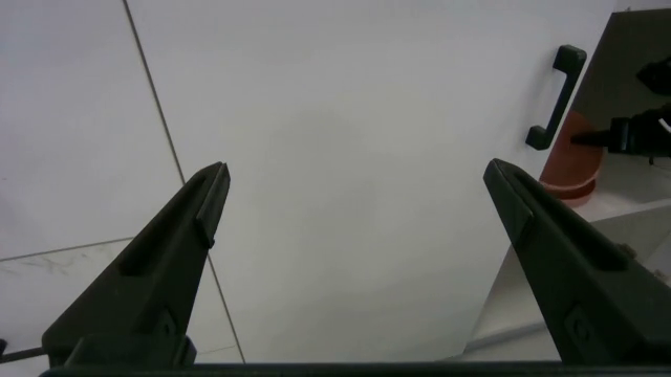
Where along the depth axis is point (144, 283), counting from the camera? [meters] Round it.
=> I'd estimate 0.08 m.
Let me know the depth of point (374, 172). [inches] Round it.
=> Its depth is about 13 in.
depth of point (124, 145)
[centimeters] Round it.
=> That's 25 cm.
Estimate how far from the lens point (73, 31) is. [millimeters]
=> It's roughly 203 mm from the lens.
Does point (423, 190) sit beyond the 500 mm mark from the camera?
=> no
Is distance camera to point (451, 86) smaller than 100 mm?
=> no
